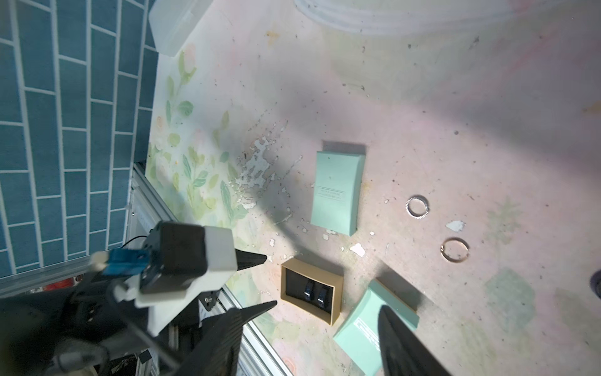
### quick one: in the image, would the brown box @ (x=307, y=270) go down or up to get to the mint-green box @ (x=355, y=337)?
Down.

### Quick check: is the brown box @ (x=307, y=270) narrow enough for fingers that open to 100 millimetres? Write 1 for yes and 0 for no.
1

